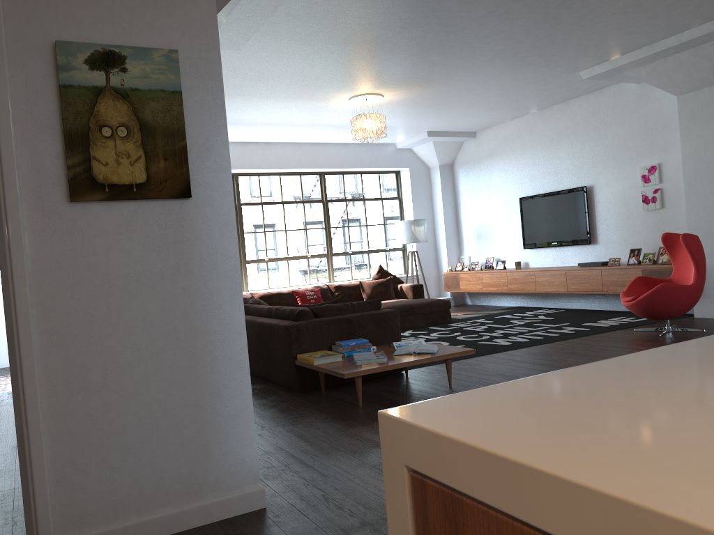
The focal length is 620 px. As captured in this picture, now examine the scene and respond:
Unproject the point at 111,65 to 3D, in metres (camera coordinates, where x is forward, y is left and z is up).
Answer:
(2.39, 0.95, 0.78)

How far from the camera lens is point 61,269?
7.59 ft

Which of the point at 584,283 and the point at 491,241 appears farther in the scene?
the point at 491,241

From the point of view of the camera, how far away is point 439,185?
11.2 m

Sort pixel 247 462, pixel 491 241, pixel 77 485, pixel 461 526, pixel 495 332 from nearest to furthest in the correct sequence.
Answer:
pixel 461 526 → pixel 77 485 → pixel 247 462 → pixel 495 332 → pixel 491 241

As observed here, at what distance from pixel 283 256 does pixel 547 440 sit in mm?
9839

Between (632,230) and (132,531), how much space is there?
7.37 meters

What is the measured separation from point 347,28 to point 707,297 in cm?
496

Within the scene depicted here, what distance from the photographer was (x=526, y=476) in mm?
492

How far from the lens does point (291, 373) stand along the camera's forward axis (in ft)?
16.2

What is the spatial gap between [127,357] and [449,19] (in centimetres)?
414

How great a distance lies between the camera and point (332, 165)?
1044 centimetres

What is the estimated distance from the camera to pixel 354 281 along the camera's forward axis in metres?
10.7

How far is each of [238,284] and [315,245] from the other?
8006 millimetres

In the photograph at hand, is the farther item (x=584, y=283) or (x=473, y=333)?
(x=584, y=283)

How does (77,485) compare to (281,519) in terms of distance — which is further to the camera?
(281,519)

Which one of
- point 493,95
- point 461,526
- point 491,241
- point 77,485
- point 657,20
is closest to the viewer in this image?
point 461,526

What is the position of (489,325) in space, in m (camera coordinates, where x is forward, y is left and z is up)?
(7.93, -1.70, -0.75)

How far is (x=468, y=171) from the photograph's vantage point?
35.7 ft

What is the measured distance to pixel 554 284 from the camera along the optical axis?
873cm

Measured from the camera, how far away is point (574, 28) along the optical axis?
5.79 m

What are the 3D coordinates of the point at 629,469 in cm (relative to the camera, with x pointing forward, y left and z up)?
(46, -20, -15)

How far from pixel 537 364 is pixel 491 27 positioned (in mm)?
3022
